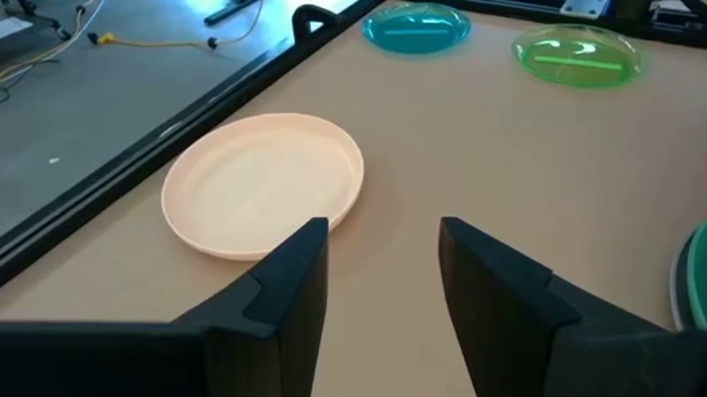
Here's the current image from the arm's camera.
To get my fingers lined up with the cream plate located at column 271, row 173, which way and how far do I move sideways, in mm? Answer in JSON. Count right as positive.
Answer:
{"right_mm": -81}
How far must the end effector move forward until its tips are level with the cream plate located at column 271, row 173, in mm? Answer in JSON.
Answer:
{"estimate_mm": 303}
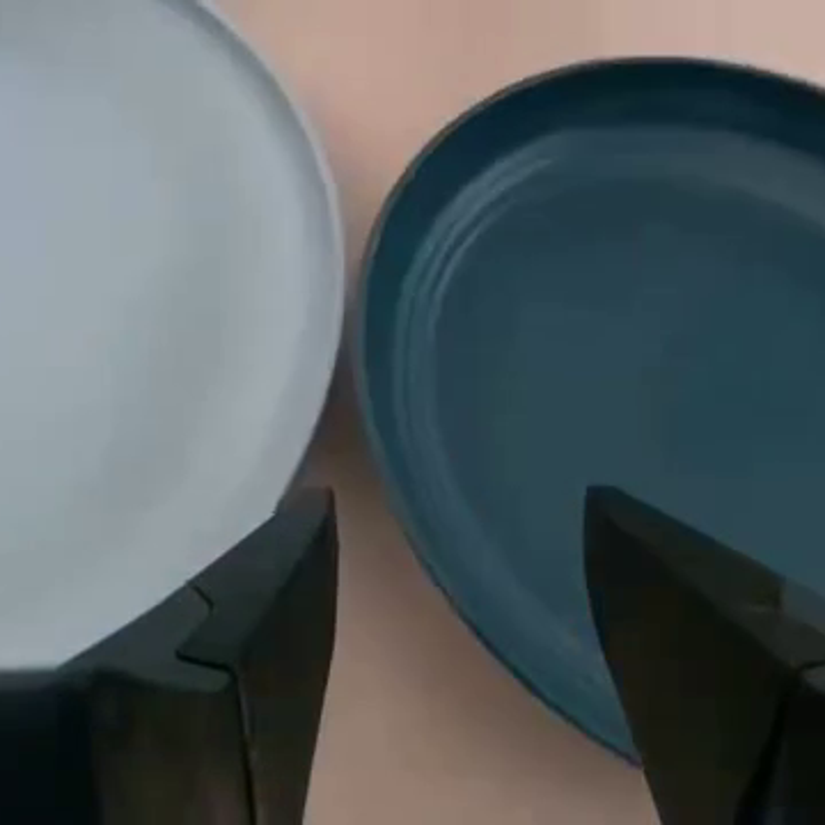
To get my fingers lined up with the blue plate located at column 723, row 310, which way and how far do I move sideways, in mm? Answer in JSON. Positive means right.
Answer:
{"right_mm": 85}
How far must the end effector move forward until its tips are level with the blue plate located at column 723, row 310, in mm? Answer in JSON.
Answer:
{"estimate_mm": 113}
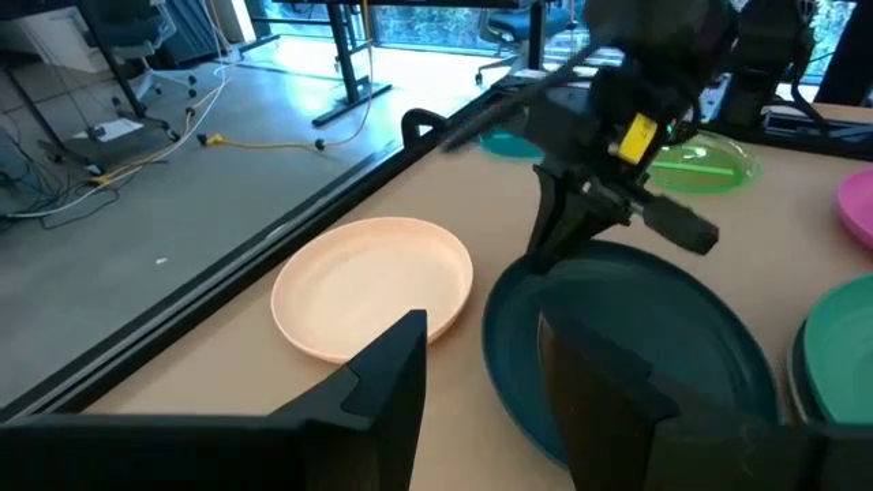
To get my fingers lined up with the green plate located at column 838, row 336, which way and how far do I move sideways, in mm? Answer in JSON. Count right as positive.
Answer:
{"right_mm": 276}
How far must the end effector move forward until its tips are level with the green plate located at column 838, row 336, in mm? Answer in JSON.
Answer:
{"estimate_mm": 180}
